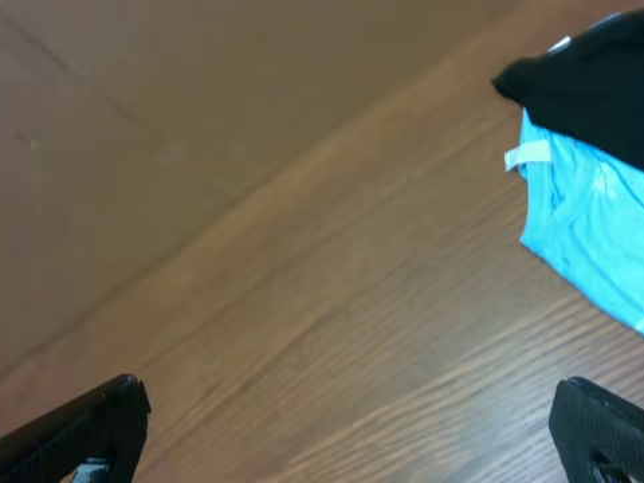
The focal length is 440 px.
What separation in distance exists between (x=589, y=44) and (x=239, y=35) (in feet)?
1.244

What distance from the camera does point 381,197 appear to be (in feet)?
1.690

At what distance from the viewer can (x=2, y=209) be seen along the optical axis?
556 mm

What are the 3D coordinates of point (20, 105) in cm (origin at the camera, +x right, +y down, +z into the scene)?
(-32.0, -14.5, 48.0)

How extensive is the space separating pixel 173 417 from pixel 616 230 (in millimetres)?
500

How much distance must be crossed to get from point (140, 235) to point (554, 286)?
54.6 cm

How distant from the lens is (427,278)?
1.407 feet

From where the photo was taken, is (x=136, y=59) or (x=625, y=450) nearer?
(x=625, y=450)

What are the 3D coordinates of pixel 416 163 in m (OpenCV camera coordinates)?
(0.114, -0.094, 0.513)

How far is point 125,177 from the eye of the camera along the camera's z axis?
0.577m

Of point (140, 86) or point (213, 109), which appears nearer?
point (140, 86)

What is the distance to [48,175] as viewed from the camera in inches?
21.40

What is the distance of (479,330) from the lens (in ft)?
1.230

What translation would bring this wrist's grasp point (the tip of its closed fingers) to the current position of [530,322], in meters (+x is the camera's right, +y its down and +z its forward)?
(0.170, 0.034, 0.260)

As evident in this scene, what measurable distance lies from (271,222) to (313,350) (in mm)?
208

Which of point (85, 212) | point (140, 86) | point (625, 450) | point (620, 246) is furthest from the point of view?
point (85, 212)

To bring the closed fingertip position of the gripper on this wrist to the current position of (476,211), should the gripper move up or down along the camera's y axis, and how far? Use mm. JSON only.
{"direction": "up", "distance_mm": 65}

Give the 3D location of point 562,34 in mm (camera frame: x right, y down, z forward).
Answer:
(285, -245, 492)

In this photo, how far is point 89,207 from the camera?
591 millimetres

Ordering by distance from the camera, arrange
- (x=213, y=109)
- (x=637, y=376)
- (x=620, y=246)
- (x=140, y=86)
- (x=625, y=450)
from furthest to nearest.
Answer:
1. (x=213, y=109)
2. (x=140, y=86)
3. (x=620, y=246)
4. (x=637, y=376)
5. (x=625, y=450)

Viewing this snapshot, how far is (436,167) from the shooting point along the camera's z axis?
493 millimetres

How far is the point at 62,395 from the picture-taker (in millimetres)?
655

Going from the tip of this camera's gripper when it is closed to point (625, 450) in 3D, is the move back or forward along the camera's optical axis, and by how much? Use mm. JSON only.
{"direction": "back", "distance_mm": 27}

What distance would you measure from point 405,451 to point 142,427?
0.315 metres

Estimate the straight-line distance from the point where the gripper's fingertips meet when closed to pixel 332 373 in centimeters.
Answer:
35.2

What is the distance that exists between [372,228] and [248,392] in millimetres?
226

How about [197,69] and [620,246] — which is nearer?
[620,246]
